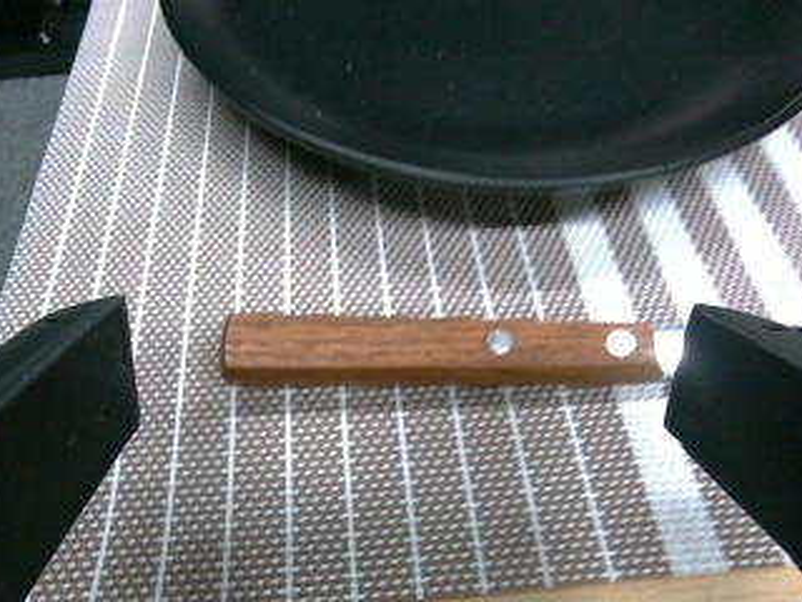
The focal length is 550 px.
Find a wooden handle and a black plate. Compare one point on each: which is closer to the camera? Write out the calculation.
Wooden handle: pixel (309, 349), depth ≈ 12.1 cm
Black plate: pixel (477, 94), depth ≈ 17.0 cm
Comparison: 12.1 < 17.0
Closer to the camera: wooden handle
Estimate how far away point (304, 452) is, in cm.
12.1
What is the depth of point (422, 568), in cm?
10.9
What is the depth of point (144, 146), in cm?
17.2
